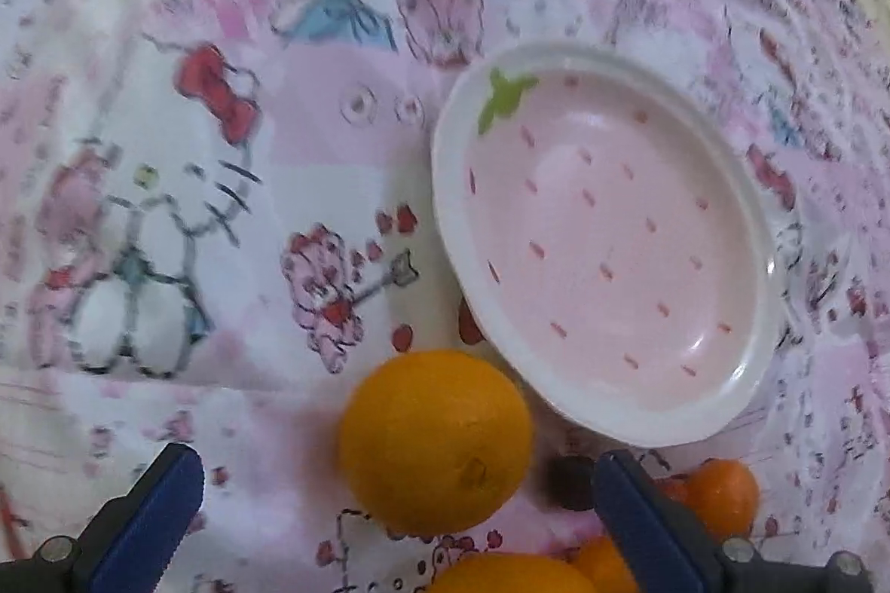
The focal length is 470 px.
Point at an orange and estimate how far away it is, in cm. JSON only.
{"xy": [437, 431], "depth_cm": 12.5}
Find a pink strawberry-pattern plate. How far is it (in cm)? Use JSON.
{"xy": [604, 230], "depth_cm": 20.3}
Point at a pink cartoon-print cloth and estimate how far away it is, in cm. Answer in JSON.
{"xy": [219, 43], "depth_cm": 16.2}
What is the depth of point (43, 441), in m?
0.128
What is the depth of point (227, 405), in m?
0.145
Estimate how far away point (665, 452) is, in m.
0.185
